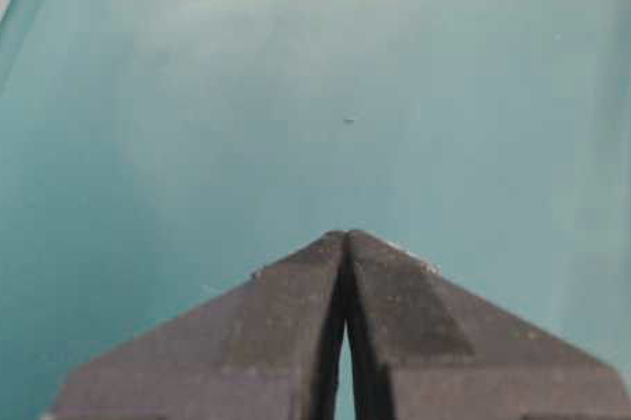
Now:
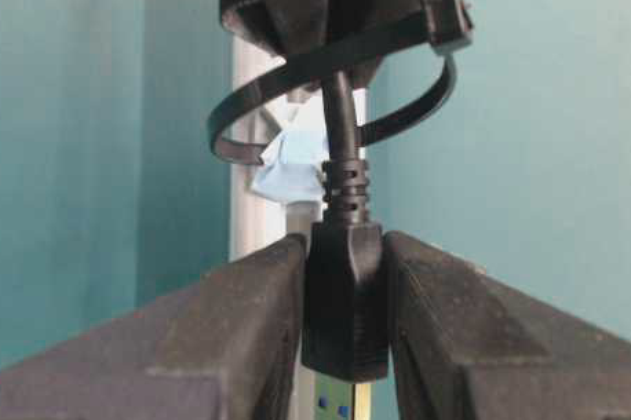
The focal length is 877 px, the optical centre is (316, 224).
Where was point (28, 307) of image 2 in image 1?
[603, 300]
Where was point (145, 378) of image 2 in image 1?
on the gripper
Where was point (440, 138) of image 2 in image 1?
out of view
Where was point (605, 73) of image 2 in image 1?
out of view
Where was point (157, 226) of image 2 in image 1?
out of view
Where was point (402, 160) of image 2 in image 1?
out of view
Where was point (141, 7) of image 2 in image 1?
out of view
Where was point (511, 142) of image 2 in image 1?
out of view
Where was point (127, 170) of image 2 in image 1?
out of view
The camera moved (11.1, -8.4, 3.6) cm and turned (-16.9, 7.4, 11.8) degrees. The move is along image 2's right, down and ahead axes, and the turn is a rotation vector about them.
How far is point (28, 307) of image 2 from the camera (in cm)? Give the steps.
Same point in image 1: (603, 300)
Lens distortion: small
With the camera's turn undone = (603, 300) rotated by (16.9, -7.4, -11.8) degrees = (471, -7)
Shift in x = 471 - 28 = 443 px
Pixels from centre = 471 - 316 = 155 px
Depth = (focal length × move right - pixels from centre × move ahead) / shift = (877 × 11.1 - 155 × 3.6) / 443 = (9734.7 - 558) / 443 = 9176.7 / 443 = 20.7 cm
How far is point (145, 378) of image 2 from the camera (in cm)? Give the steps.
Same point in image 1: it moves with the camera, so can't triangulate
Depth by eye ≈ 7.9 cm
